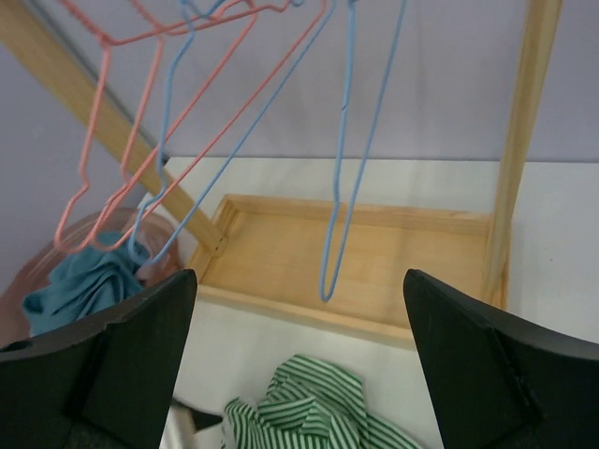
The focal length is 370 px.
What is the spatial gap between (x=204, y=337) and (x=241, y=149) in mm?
486

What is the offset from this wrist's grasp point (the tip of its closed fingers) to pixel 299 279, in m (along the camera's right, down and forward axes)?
(-0.006, 0.076, 0.544)

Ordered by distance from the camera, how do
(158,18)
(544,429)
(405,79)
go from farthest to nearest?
(158,18), (405,79), (544,429)

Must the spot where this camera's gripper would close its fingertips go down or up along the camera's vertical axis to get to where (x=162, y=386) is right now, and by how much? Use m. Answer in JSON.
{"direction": "down", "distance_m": 0.030}

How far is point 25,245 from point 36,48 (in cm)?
52.7

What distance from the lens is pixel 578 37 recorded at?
50.4 centimetres

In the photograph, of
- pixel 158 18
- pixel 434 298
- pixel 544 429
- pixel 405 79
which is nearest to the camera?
pixel 544 429

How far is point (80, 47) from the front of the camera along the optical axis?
814 mm

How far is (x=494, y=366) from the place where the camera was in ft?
0.261

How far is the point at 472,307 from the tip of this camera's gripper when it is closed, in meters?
0.069

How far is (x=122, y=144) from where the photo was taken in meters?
0.540

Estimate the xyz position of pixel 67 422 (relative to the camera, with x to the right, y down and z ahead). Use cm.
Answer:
(-4.5, 3.7, 6.9)

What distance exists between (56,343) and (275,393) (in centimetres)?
52.4

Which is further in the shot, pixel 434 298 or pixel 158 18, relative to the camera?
pixel 158 18

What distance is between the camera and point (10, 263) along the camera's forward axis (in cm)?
76.3

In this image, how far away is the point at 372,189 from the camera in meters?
0.774

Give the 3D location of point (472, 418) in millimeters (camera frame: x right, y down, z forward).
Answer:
(42, 47, 90)

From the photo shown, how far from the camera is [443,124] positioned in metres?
0.693

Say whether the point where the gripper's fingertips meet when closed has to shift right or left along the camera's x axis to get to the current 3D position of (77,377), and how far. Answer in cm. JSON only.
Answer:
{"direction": "left", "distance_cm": 4.3}

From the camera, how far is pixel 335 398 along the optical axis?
52.7 cm

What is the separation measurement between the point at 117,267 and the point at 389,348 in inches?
19.94

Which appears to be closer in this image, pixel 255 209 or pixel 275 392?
pixel 275 392

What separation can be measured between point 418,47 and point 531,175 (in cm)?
32.2

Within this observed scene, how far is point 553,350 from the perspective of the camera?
6.7 centimetres

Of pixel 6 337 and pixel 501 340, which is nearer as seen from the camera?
pixel 501 340

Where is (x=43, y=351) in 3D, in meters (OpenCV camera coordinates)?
(-0.049, 0.023, 0.068)

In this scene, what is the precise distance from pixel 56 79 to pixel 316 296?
0.498 m
